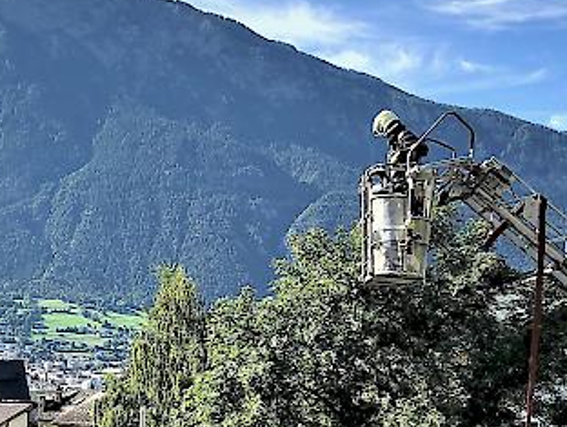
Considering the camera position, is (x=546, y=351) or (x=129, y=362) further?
(x=129, y=362)

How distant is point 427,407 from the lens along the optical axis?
2176cm

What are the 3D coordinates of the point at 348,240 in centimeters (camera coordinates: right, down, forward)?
(126, 53, 2447)

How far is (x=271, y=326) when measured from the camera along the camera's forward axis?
943 inches

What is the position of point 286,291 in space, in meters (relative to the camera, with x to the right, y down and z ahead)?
(0.05, 1.51, 24.21)

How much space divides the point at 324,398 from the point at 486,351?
3.15 meters

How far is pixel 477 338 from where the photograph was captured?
23236mm

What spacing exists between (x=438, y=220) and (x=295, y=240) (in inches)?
113

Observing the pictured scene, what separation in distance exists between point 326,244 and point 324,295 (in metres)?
1.44

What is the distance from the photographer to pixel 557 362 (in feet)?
76.8

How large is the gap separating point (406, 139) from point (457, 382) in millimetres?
11035

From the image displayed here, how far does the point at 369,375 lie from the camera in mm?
23219

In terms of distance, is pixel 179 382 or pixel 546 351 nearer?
pixel 546 351

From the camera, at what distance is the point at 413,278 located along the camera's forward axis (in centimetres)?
954

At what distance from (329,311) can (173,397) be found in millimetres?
45983

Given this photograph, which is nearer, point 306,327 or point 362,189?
point 362,189

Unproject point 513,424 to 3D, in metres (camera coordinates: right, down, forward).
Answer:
(4.43, 4.06, 23.94)

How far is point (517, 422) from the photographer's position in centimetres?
2392

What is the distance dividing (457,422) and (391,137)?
1063 cm

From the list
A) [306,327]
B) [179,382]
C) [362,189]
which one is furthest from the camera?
[179,382]

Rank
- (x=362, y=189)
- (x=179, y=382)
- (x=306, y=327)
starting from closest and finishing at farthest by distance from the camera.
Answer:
(x=362, y=189) < (x=306, y=327) < (x=179, y=382)

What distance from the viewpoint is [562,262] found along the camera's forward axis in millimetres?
18175

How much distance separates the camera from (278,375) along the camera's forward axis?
23.4 meters
